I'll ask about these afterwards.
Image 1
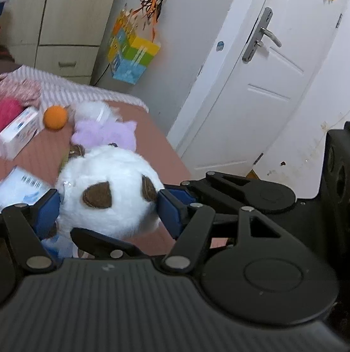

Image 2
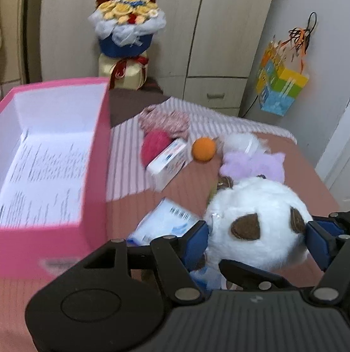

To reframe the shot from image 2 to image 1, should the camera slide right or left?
right
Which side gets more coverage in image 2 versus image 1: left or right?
left
